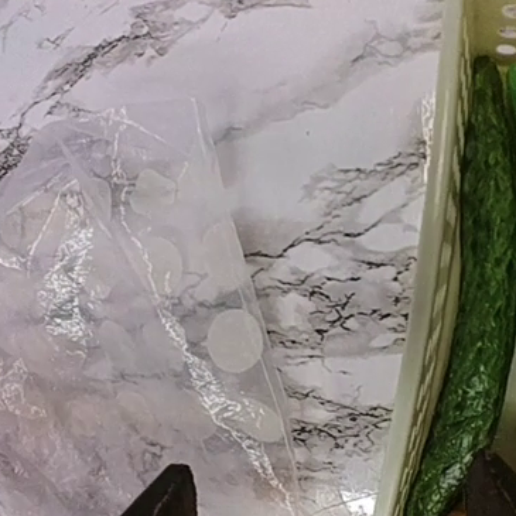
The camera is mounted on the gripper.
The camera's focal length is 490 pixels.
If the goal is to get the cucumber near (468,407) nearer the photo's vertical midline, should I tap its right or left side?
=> right
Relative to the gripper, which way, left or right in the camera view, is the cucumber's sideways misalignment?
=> right
